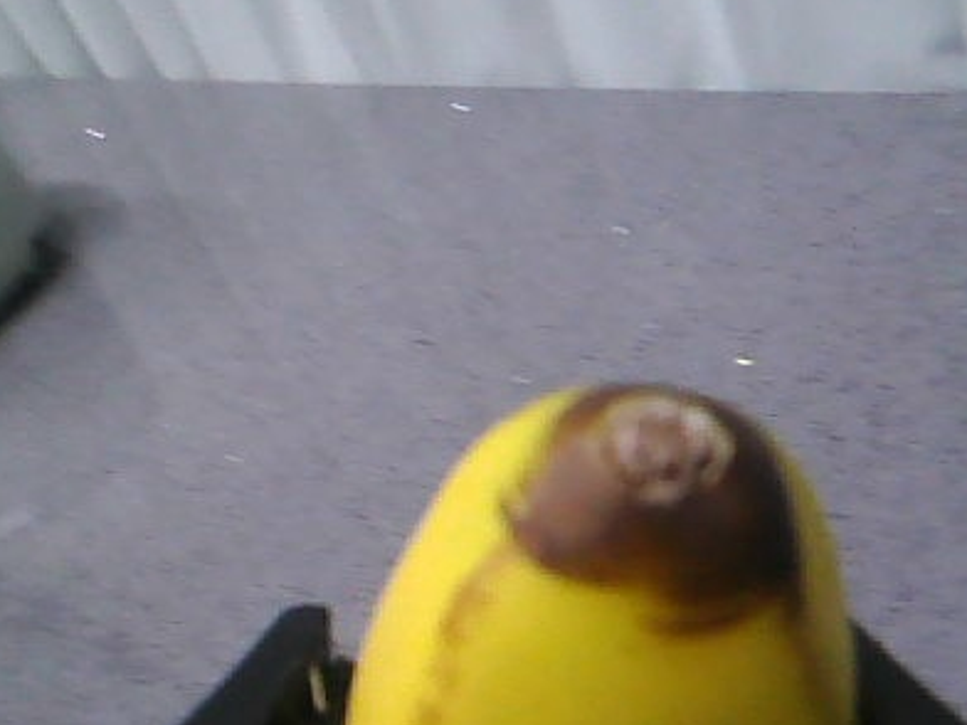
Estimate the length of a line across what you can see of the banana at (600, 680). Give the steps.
True span ~ 3.5 cm
Endpoints: (353, 680), (854, 680)
Span in pixels = 854 - 353 = 501 px
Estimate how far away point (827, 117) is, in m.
0.66
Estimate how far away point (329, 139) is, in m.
0.87
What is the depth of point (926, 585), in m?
0.41
